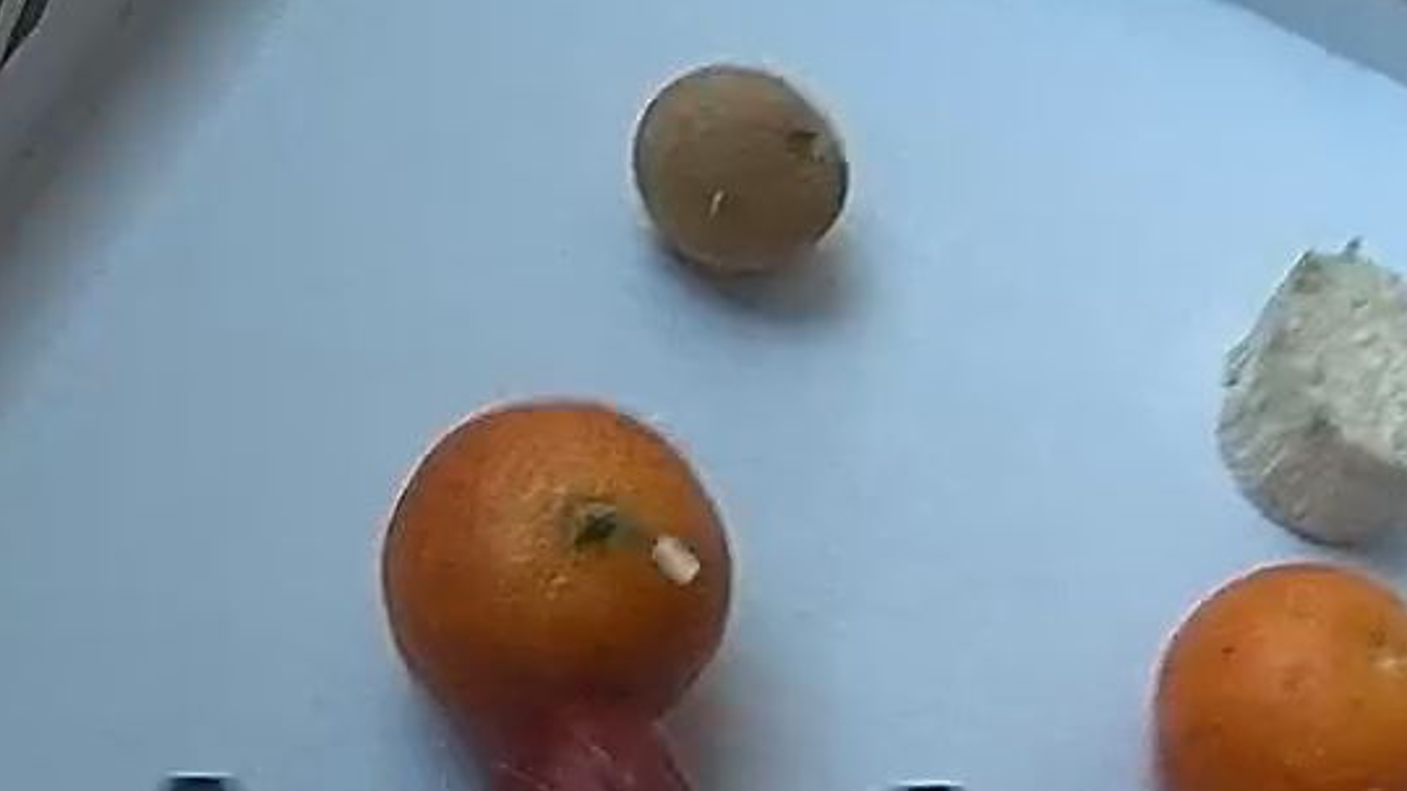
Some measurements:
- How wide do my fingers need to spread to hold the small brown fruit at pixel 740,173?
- 0.023 m.
